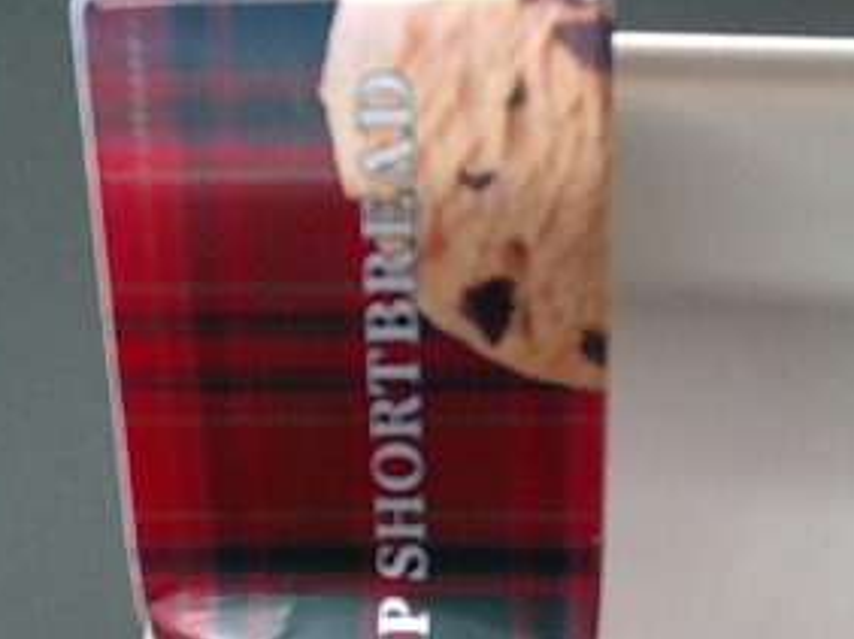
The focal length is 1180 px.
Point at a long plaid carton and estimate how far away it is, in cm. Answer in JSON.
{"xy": [352, 155], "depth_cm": 9.4}
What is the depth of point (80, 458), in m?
0.21
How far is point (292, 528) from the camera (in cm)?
10.2
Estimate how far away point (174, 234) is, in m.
0.10
